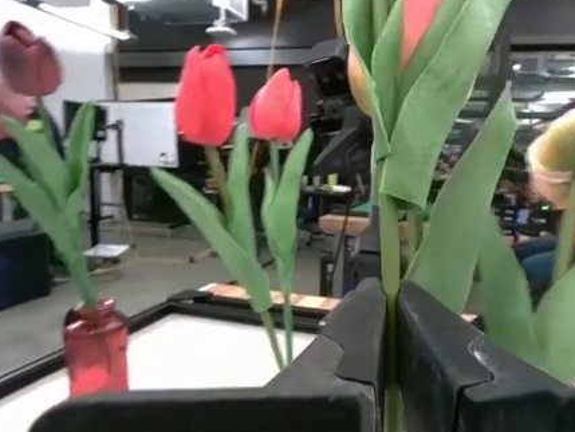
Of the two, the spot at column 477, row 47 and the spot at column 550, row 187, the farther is the spot at column 550, row 187.
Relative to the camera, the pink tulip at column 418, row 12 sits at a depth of 10 cm.
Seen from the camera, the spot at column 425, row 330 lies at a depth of 7 cm.
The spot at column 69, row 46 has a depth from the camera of 469 cm.
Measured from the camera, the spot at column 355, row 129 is 39 cm away.
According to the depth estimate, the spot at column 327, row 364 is 6 cm from the camera.
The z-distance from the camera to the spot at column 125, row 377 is 46 cm.
